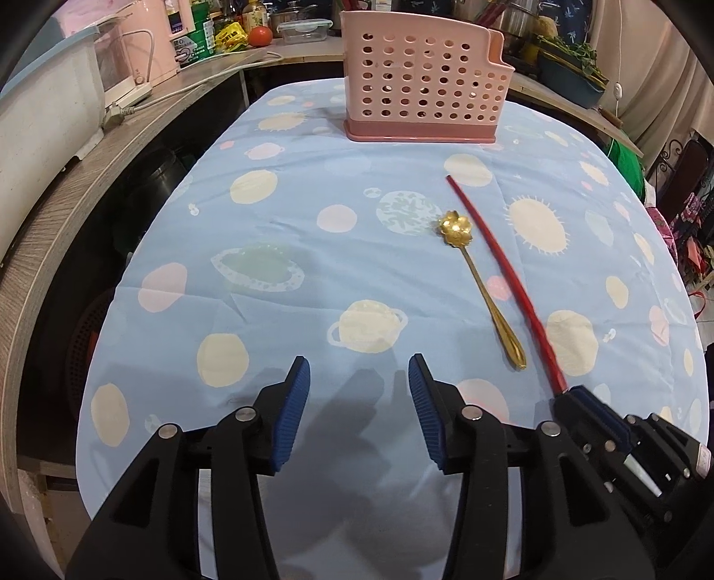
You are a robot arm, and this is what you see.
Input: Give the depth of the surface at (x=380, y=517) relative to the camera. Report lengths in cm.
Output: 10.3
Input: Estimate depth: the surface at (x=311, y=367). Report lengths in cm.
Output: 14.5
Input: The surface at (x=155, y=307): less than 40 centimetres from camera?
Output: Yes.
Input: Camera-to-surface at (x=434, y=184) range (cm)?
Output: 22.3
